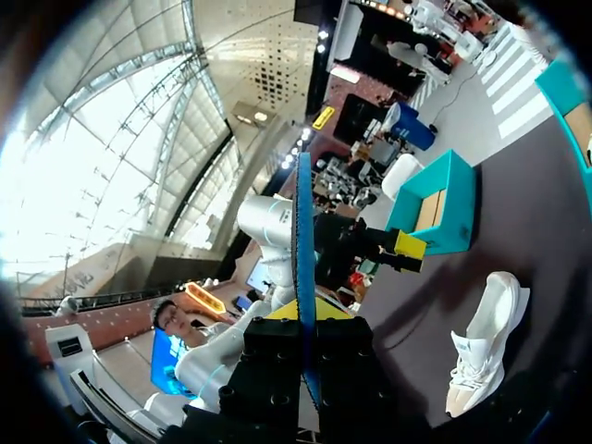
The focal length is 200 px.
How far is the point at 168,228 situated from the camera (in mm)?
4664

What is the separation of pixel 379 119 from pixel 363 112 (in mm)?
622

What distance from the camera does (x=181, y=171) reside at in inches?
181.02

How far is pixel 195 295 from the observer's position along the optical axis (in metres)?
4.37

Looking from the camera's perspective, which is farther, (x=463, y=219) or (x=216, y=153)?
(x=216, y=153)

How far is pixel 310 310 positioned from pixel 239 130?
7.29 metres

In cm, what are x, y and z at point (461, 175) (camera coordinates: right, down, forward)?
(47.4, -16.3, 45.5)

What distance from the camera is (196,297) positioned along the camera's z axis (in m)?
4.35

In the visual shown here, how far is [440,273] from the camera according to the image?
0.50m

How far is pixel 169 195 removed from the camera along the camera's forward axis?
14.556ft

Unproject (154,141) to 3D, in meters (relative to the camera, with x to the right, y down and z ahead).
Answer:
(-3.805, -2.140, 3.333)

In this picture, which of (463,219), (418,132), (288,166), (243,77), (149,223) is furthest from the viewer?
(288,166)

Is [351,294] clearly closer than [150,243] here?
Yes

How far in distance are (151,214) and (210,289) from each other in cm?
321.0

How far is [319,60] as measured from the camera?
15.681 ft

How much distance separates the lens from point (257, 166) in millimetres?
6652

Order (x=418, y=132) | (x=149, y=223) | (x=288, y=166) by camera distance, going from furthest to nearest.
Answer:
(x=288, y=166)
(x=149, y=223)
(x=418, y=132)

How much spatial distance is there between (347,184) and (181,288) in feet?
18.85

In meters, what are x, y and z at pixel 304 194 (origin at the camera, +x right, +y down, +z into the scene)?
(-0.002, -0.017, 0.099)

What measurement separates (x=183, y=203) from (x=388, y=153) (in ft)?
18.65

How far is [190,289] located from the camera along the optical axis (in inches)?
173.62

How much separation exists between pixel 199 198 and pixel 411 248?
256.98 inches

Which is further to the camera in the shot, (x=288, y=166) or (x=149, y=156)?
(x=288, y=166)
